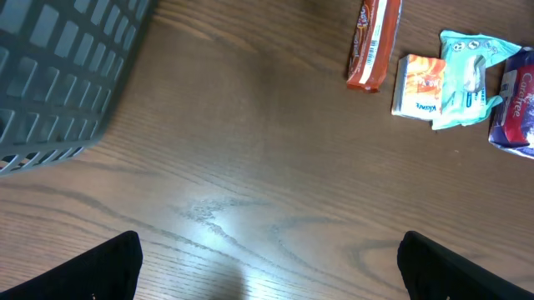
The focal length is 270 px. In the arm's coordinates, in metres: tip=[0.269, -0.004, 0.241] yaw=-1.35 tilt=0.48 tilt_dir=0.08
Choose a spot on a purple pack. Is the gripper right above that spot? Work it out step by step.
Purple pack: at (512, 128)
Where the gripper would land: (253, 180)
Offset right in the image ~ 0.312 m
Offset up in the image ~ 0.068 m
Image right, in the arm's axes = (cos(yaw), sin(yaw)) = (cos(-1.35), sin(-1.35)) = (0.219, -0.976)
Image up, in the arm's axes = (-sin(yaw), cos(yaw)) = (0.976, 0.219)
Move = offset right * image right + offset up * image up = 0.312 * (0.219, -0.976) + 0.068 * (0.976, 0.219) = (0.135, -0.290) m
Goal = tip + move = (0.269, -0.004) + (0.135, -0.290) = (0.404, -0.294) m
Length of the move = sqrt(0.135**2 + (-0.290)**2) = 0.320 m
Lined up (within 0.02 m)? 0.320 >= 0.02, so no
